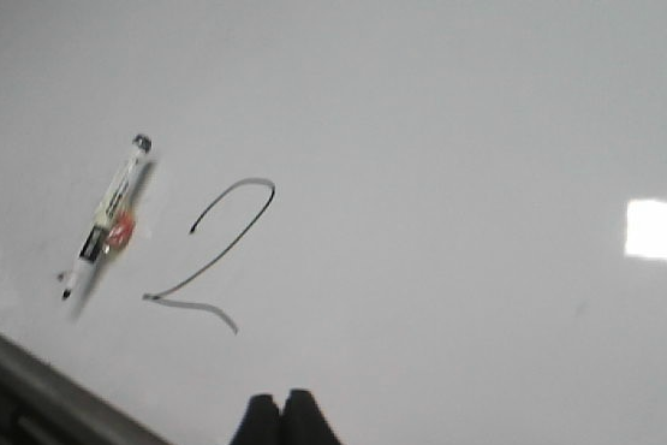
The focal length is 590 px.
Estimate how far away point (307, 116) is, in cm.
42.3
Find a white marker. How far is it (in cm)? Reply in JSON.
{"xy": [107, 211], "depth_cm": 45.7}
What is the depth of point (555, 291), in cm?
28.5
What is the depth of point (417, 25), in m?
0.402
